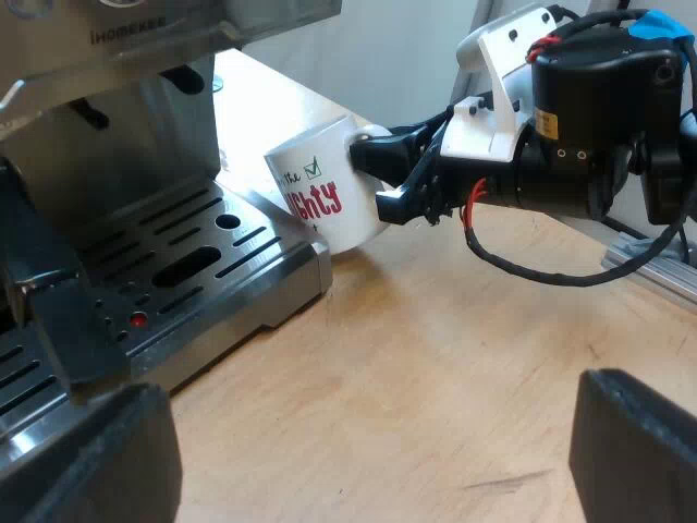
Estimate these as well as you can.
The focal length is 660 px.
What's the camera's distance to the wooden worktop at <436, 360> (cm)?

50.6

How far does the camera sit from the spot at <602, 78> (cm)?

32.3

